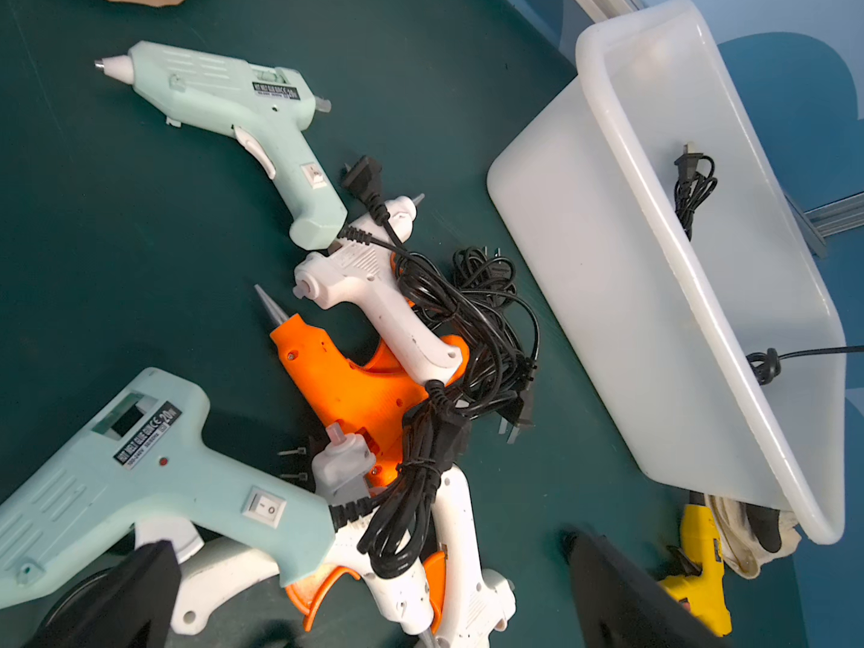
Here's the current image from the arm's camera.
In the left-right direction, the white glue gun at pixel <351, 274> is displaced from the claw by 15 millimeters left.
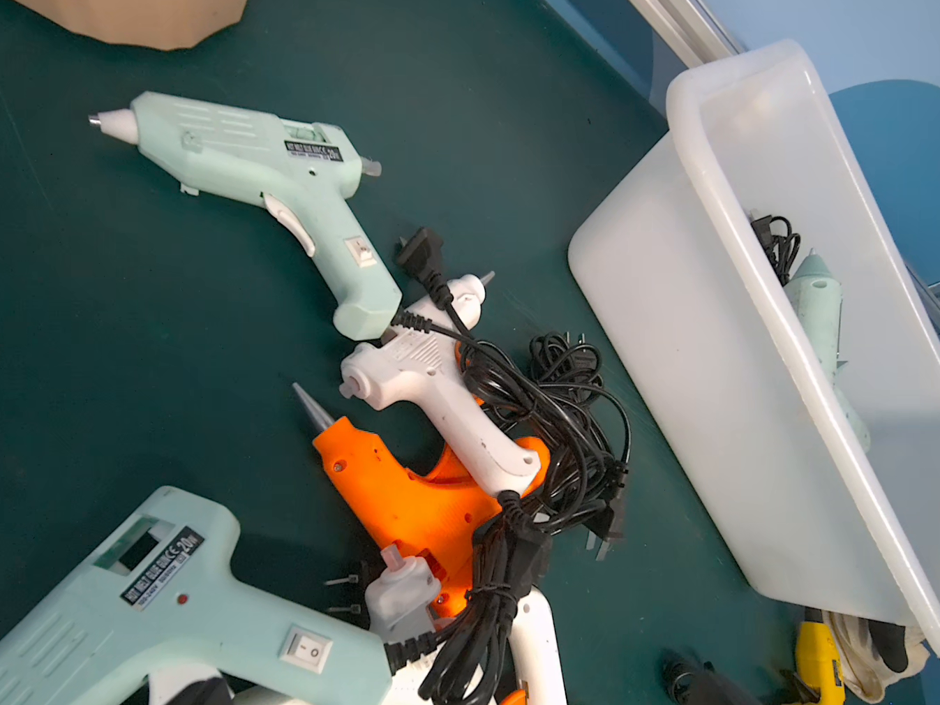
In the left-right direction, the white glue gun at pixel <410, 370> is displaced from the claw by 26 millimeters left.
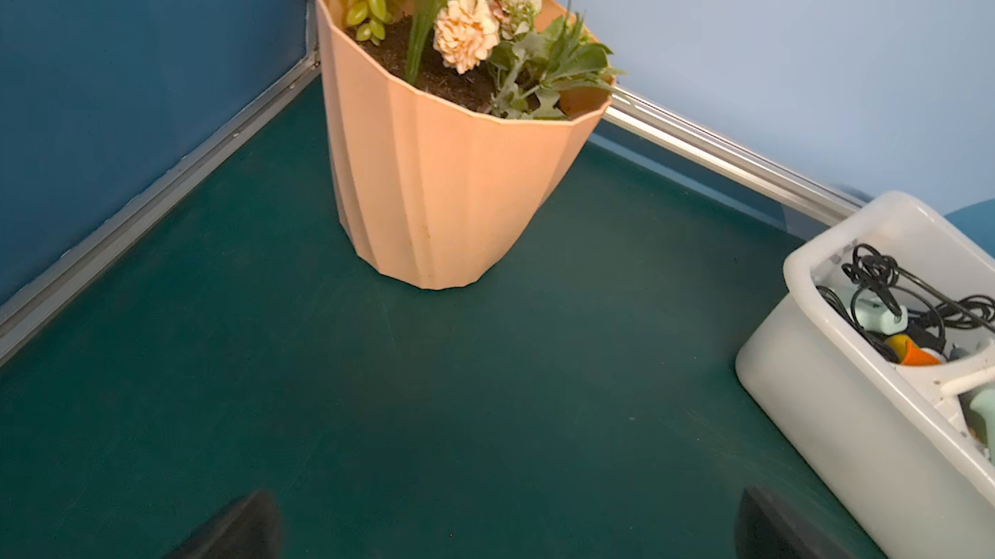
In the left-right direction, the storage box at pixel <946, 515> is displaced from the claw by 286 millimeters right.
